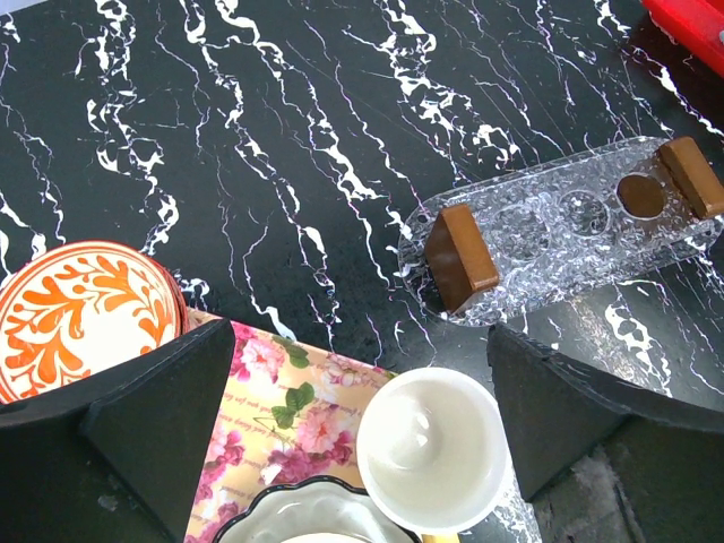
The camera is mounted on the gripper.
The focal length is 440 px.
What is the depth separation between the tray at column 532, row 289 and pixel column 149, row 214, the farther of the two? I need it in cm.
Answer:
7.7
Quick one: depth of the white mug at column 436, row 447? I need it in cm.
Answer:
29.3
depth of the orange-patterned dish at column 79, row 307
I need it in cm.
Answer:
30.6
the depth at pixel column 652, row 160? I need it in cm.
Answer:
31.4
